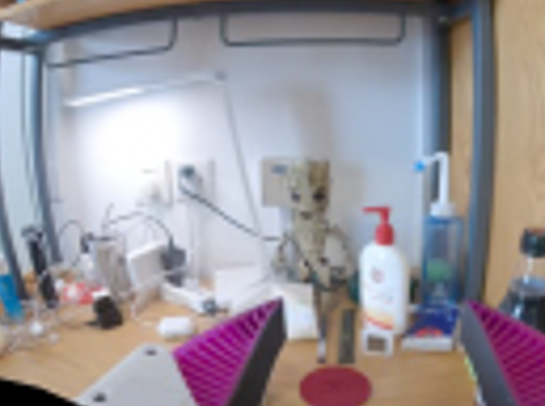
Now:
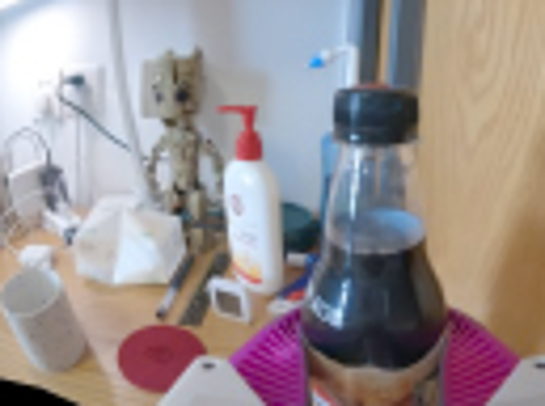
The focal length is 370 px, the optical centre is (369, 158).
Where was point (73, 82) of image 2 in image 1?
[185, 173]
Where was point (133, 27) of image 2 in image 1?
[241, 126]
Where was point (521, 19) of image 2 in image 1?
out of view
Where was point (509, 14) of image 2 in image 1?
out of view
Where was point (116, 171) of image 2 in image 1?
[230, 247]
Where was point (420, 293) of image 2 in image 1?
out of view
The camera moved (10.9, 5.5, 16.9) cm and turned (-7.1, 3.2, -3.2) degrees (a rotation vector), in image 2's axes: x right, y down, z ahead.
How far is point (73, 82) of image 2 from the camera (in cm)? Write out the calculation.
In image 1: (185, 173)
Lens distortion: too large to triangulate
Depth by eye ≈ 45.3 cm
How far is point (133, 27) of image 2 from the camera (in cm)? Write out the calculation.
In image 1: (241, 126)
Lens distortion: too large to triangulate
Depth by eye ≈ 48.1 cm
